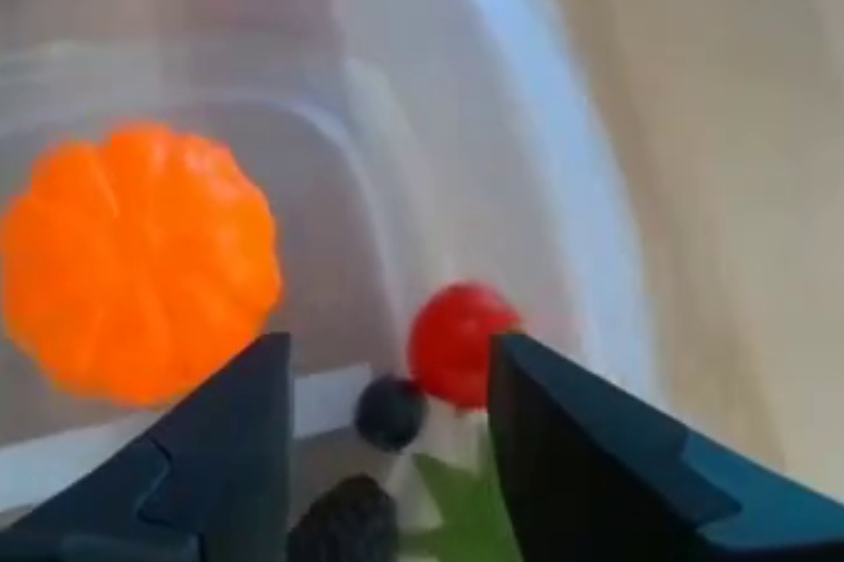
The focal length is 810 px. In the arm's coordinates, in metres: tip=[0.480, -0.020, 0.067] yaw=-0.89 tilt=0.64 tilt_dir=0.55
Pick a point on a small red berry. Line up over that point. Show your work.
Small red berry: at (459, 342)
Going straight down, the gripper lands at: (342, 402)
Error right in the picture ≈ 0.022 m
Error up in the picture ≈ 0.010 m
Picture right, in the arm's axes = (cos(yaw), sin(yaw)) = (cos(-0.89), sin(-0.89)) = (0.629, -0.777)
Picture up, in the arm's axes = (-sin(yaw), cos(yaw)) = (0.777, 0.629)
Move = error right * picture right + error up * picture up = 0.022 * (0.629, -0.777) + 0.010 * (0.777, 0.629) = (0.022, -0.011) m
New position = tip + move = (0.480, -0.020) + (0.022, -0.011) = (0.502, -0.031) m
Length of the move = sqrt(0.022^2 + (-0.011)^2) = 0.025 m
Already lined up (within 0.02 m)? 0.025 >= 0.02, so no
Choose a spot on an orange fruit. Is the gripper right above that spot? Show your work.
Orange fruit: at (137, 263)
Going straight down, the gripper lands at: (342, 402)
Error right in the picture ≈ -0.040 m
Error up in the picture ≈ 0.021 m
Picture right, in the arm's axes = (cos(yaw), sin(yaw)) = (cos(-0.89), sin(-0.89)) = (0.629, -0.777)
Picture up, in the arm's axes = (-sin(yaw), cos(yaw)) = (0.777, 0.629)
Move = error right * picture right + error up * picture up = -0.040 * (0.629, -0.777) + 0.021 * (0.777, 0.629) = (-0.009, 0.044) m
New position = tip + move = (0.480, -0.020) + (-0.009, 0.044) = (0.471, 0.024) m
Length of the move = sqrt((-0.009)^2 + 0.044^2) = 0.045 m
Lined up (within 0.02 m)? 0.045 >= 0.02, so no
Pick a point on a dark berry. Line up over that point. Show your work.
Dark berry: at (342, 538)
Going straight down, the gripper lands at: (342, 402)
Error right in the picture ≈ -0.001 m
Error up in the picture ≈ -0.027 m
Picture right, in the arm's axes = (cos(yaw), sin(yaw)) = (cos(-0.89), sin(-0.89)) = (0.629, -0.777)
Picture up, in the arm's axes = (-sin(yaw), cos(yaw)) = (0.777, 0.629)
Move = error right * picture right + error up * picture up = -0.001 * (0.629, -0.777) + (-0.027) * (0.777, 0.629) = (-0.022, -0.016) m
New position = tip + move = (0.480, -0.020) + (-0.022, -0.016) = (0.458, -0.036) m
Length of the move = sqrt((-0.022)^2 + (-0.016)^2) = 0.027 m
Already lined up (within 0.02 m)? 0.027 >= 0.02, so no
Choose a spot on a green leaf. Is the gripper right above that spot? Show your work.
Green leaf: at (471, 521)
Going straight down, the gripper lands at: (342, 402)
Error right in the picture ≈ 0.028 m
Error up in the picture ≈ -0.025 m
Picture right, in the arm's axes = (cos(yaw), sin(yaw)) = (cos(-0.89), sin(-0.89)) = (0.629, -0.777)
Picture up, in the arm's axes = (-sin(yaw), cos(yaw)) = (0.777, 0.629)
Move = error right * picture right + error up * picture up = 0.028 * (0.629, -0.777) + (-0.025) * (0.777, 0.629) = (-0.002, -0.037) m
New position = tip + move = (0.480, -0.020) + (-0.002, -0.037) = (0.478, -0.057) m
Length of the move = sqrt((-0.002)^2 + (-0.037)^2) = 0.037 m
Lined up (within 0.02 m)? 0.037 >= 0.02, so no
